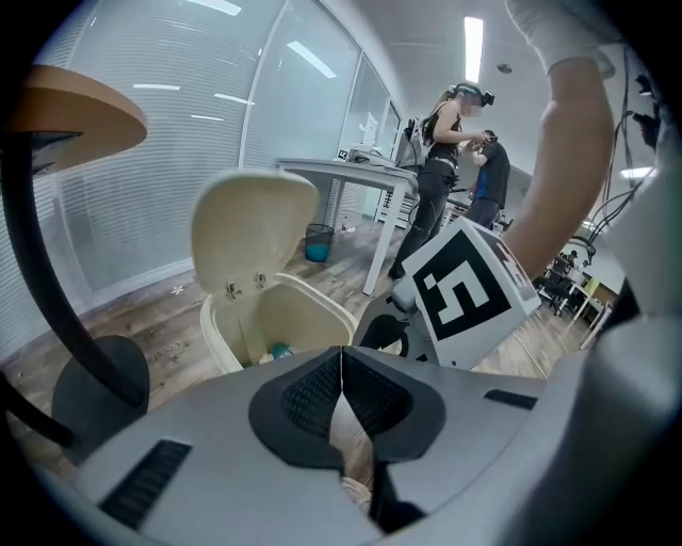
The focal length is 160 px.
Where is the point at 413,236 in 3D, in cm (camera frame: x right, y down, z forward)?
(49.0, -23.5, 101.3)

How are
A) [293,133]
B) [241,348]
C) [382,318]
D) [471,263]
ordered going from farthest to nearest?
[293,133], [241,348], [382,318], [471,263]

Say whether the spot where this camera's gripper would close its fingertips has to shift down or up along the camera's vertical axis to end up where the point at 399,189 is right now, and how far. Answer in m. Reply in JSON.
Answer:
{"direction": "up", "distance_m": 0.470}

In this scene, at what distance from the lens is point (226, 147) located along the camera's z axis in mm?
726

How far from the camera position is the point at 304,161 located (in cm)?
93.4

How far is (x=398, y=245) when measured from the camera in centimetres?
220.3

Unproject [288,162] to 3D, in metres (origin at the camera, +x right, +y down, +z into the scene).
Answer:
(-0.382, -0.788, 1.009)

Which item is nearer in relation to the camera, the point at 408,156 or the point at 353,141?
the point at 408,156

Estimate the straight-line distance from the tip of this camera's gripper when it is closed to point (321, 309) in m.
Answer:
0.239

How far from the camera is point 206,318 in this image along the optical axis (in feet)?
0.728

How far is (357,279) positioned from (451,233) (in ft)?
3.593

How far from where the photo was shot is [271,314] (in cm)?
39.6

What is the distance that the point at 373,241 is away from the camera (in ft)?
6.937

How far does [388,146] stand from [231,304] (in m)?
3.561

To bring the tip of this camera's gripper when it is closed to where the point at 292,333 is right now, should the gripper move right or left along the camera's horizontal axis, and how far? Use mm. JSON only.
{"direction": "left", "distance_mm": 147}

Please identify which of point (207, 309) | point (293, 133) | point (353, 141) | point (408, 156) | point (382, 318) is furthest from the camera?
point (353, 141)

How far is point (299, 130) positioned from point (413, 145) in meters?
0.921

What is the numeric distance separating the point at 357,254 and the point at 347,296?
713mm

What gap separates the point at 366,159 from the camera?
90.0cm

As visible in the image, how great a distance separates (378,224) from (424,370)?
338.6cm

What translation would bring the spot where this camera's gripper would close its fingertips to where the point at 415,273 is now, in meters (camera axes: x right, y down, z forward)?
(0.050, -0.051, 0.010)

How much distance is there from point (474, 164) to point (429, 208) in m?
3.971

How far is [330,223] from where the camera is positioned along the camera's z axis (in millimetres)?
2041

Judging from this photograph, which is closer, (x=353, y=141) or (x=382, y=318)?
(x=382, y=318)

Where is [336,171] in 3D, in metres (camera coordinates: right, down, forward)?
(-0.028, -0.594, 0.866)

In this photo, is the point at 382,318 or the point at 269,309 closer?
the point at 382,318

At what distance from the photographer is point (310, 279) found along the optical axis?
1.069 m
